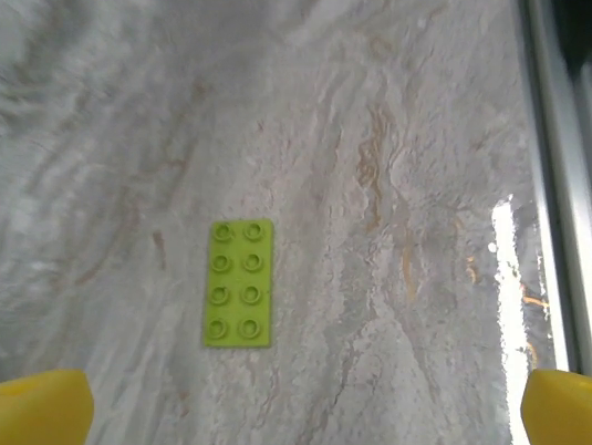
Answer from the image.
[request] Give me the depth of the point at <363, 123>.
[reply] 0.248 m
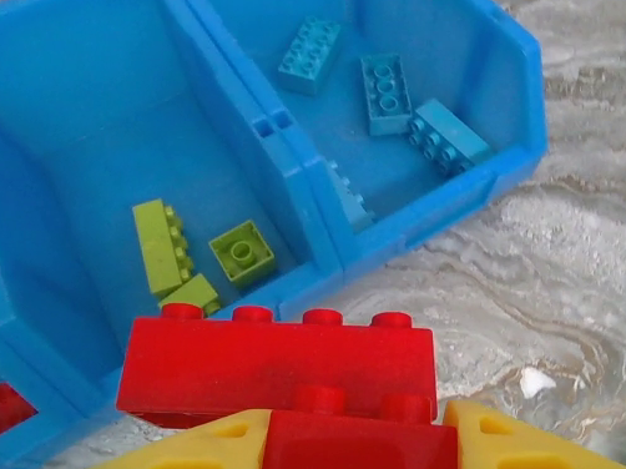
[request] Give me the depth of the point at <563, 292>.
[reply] 0.314 m
